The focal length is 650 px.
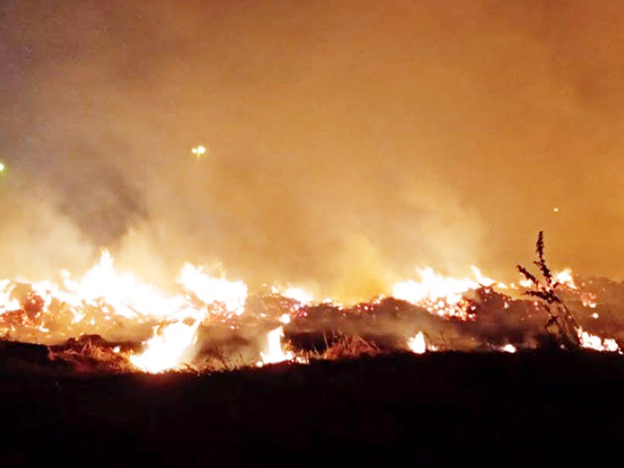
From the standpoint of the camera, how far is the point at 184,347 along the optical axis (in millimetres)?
13234

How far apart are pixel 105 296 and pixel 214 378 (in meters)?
27.5

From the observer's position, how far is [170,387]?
6.24 metres

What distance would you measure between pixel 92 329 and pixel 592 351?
84.1ft

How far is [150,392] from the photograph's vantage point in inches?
239

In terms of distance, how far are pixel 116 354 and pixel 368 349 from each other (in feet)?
16.5

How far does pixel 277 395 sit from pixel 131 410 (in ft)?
3.99

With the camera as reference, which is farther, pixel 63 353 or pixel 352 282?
pixel 352 282

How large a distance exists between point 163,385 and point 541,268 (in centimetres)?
438

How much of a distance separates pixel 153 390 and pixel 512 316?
86.1 ft

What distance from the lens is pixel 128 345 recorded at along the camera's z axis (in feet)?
50.8

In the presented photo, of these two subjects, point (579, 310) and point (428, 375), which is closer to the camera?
point (428, 375)

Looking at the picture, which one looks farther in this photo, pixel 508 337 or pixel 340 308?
pixel 340 308

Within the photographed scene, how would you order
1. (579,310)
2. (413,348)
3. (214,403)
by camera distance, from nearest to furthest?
(214,403) → (413,348) → (579,310)

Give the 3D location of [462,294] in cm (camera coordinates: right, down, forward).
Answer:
(814, 329, 3498)

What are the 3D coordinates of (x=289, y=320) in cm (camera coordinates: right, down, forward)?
(-103, 404, 3033)

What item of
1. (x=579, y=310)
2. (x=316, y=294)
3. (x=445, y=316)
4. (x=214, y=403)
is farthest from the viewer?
(x=316, y=294)

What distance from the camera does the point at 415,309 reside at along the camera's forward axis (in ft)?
102

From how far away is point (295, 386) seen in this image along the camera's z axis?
5805 millimetres

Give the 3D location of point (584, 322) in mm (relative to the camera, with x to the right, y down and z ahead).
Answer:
(8246, 2669, 19591)

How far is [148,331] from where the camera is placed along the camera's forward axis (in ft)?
83.9

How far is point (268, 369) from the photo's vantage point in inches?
270

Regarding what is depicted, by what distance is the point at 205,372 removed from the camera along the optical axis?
6.91 metres
